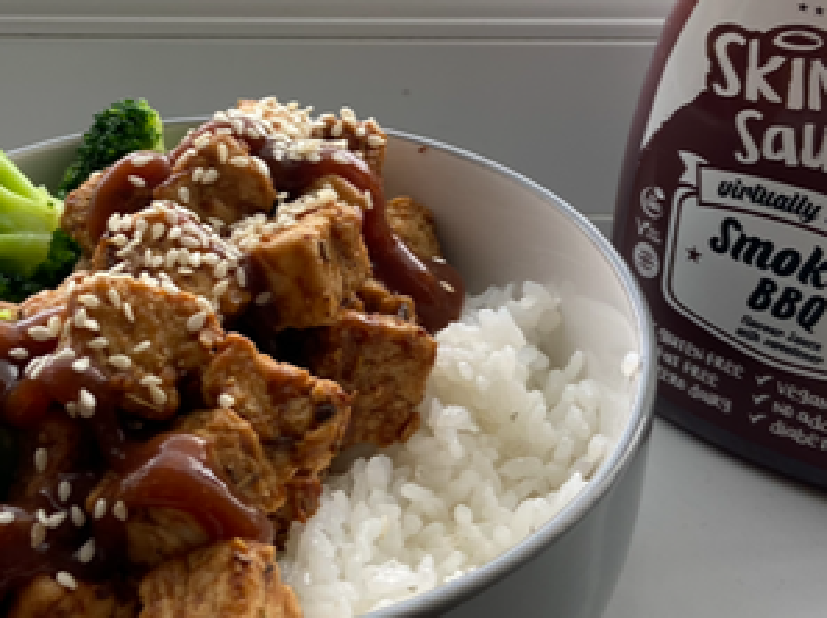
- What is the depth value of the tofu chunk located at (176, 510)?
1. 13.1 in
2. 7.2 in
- 1
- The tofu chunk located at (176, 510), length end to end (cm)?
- 3.0 cm
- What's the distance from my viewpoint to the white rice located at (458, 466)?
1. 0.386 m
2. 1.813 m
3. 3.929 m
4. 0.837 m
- 1
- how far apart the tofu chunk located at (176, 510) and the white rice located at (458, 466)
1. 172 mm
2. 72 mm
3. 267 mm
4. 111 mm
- 2
